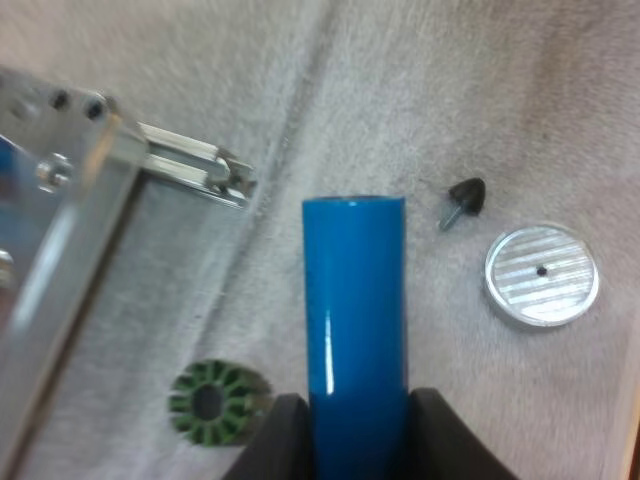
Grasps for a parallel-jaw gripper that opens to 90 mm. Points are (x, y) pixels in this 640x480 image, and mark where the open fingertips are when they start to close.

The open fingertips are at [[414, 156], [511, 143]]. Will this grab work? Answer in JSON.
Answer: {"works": false, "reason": "misses"}

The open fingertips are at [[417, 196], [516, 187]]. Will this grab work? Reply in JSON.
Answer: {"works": true}

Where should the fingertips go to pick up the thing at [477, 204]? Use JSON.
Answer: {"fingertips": [[428, 204], [506, 199]]}

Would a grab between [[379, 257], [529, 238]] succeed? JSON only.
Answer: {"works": false, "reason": "finger_hits_object"}

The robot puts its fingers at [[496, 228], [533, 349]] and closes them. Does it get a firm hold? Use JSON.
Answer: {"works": true}

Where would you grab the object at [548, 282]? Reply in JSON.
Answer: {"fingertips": [[469, 244], [604, 323]]}

